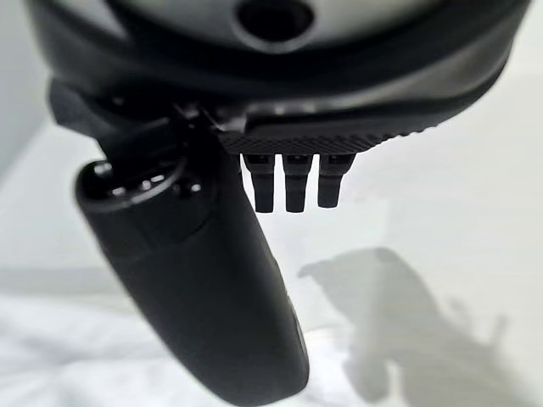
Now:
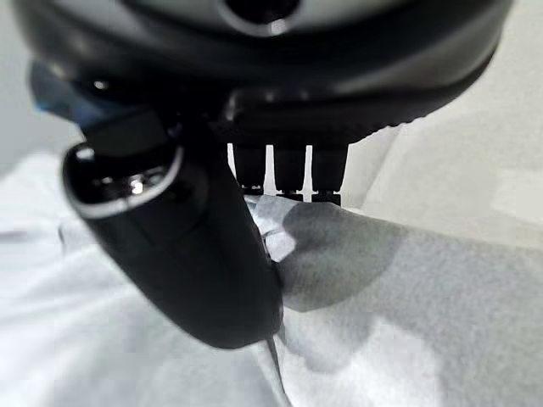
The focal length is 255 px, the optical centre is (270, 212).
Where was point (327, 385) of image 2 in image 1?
out of view
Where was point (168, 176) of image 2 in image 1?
moved
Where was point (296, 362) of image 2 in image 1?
out of view
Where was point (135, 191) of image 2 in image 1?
moved
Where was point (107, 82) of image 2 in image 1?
on the gripper
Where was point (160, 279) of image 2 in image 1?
on the gripper
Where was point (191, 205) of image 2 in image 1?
on the gripper
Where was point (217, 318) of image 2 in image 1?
on the gripper
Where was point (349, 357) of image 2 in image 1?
out of view
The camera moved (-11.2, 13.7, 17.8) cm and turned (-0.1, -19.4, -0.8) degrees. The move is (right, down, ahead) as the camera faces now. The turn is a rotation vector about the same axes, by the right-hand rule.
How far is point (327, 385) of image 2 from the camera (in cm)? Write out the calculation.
Same point in image 1: out of view, so can't triangulate
Estimated depth ≈ 9.0 cm
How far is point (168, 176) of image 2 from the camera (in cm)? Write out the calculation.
Same point in image 1: it moved, so can't triangulate
Estimated depth ≈ 4.8 cm
